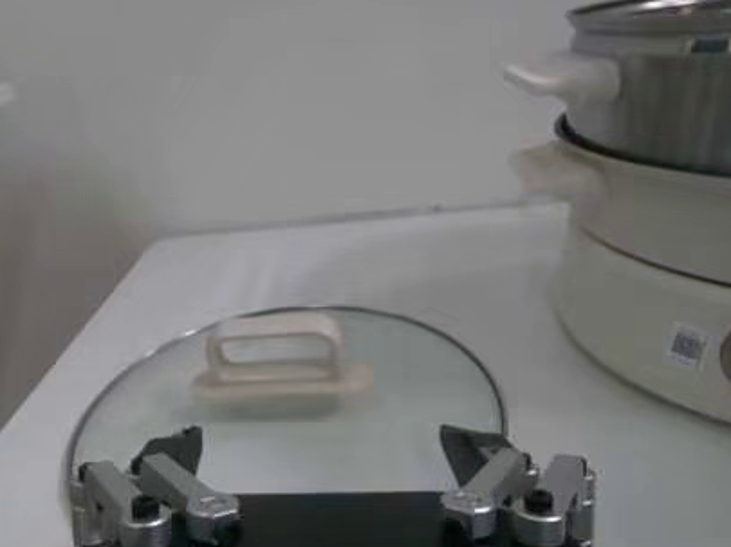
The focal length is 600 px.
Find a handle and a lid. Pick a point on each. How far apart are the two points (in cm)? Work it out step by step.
Handle: pixel (573, 76), depth ≈ 32.7 cm
Lid: pixel (342, 434), depth ≈ 37.7 cm
Offset in the image plane ≈ 24.1 cm
Depth offset = 37.7 - 32.7 = 5.0 cm
Straight-line distance = sqrt(offset in the image plane^2 + depth offset^2) = sqrt(24.1^2 + 5.0^2) = 24.6 cm
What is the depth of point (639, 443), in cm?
33.5
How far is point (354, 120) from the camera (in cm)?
68.7
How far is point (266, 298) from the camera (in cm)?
57.4
